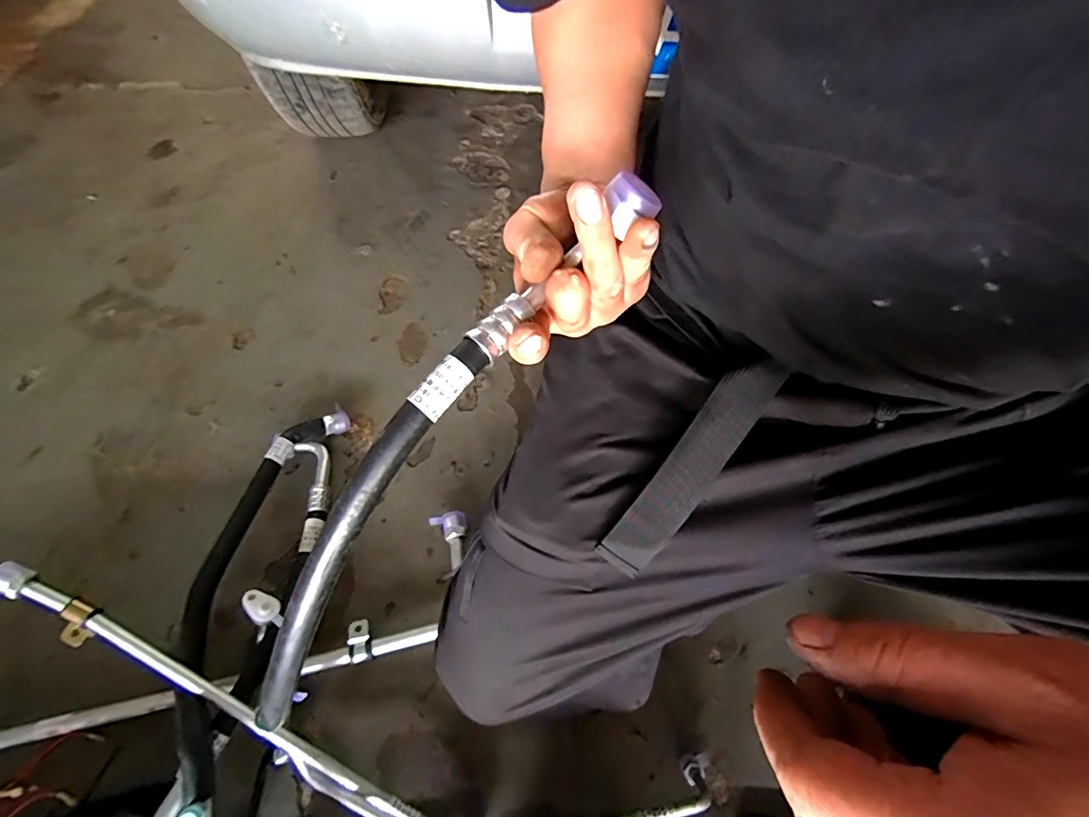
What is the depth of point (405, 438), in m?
0.223
